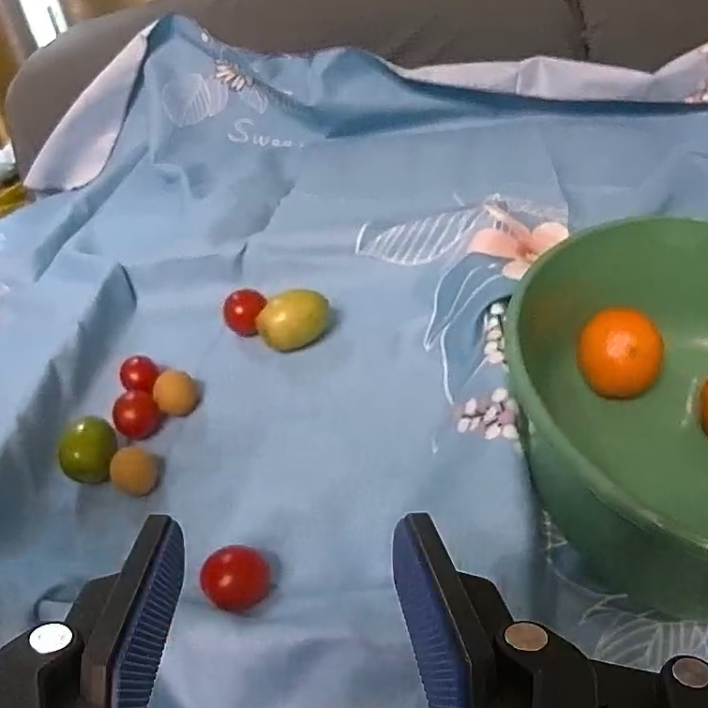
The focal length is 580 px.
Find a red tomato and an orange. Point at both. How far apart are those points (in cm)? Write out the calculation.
Red tomato: pixel (236, 576), depth ≈ 22.7 cm
Orange: pixel (622, 347), depth ≈ 24.8 cm
Gap across the image ≈ 20.7 cm
Depth gap = 24.8 - 22.7 = 2.1 cm
Total distance = √(gap across the image² + depth gap²) = √(20.7² + 2.1²) = 20.8 cm
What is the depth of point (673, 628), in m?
0.174
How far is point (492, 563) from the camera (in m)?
0.195
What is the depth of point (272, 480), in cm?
28.8
